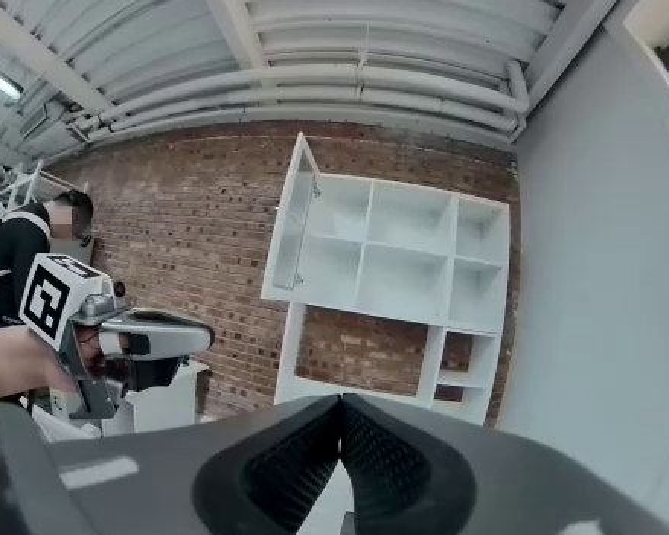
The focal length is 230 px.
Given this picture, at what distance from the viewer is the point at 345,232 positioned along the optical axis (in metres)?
1.31

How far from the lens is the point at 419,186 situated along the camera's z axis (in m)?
1.08

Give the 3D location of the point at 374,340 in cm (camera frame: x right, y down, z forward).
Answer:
(23.0, 42.5, 129.9)

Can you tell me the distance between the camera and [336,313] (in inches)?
52.92

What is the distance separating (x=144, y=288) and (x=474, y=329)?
2188 mm

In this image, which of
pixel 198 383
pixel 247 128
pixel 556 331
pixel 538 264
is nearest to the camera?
pixel 556 331

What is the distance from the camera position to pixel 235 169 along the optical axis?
61.28 inches

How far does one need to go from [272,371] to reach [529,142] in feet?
7.57

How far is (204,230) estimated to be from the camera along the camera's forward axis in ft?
4.95

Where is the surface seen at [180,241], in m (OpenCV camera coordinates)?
(-1.111, -0.197, 1.520)

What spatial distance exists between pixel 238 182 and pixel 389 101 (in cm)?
111.6

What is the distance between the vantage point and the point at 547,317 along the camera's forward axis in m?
0.94

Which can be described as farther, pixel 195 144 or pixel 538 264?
pixel 195 144

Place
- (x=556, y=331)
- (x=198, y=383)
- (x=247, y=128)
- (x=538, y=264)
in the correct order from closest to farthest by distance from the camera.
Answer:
(x=556, y=331)
(x=538, y=264)
(x=198, y=383)
(x=247, y=128)

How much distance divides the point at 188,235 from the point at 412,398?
5.937ft

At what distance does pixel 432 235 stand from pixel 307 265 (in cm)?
73.2

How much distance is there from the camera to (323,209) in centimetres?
127.1

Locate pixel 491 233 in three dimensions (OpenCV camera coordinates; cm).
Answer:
(86.9, -19.6, 113.8)

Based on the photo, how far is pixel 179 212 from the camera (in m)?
1.56

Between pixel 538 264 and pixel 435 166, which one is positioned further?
pixel 435 166

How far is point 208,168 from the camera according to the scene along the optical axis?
1.59m

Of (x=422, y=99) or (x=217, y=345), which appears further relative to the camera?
(x=217, y=345)

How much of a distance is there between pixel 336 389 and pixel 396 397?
0.36 metres
